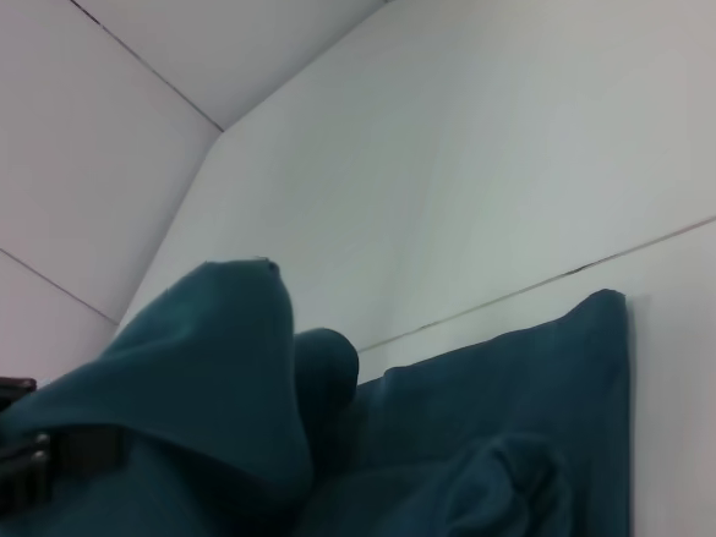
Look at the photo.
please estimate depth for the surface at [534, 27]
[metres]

~0.626 metres

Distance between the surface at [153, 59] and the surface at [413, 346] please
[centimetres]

~84.4 centimetres

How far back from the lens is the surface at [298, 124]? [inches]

~37.8 inches

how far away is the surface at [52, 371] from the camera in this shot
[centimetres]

~95.6 centimetres

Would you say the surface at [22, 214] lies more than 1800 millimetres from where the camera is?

No

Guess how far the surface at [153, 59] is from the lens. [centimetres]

~115.0 centimetres

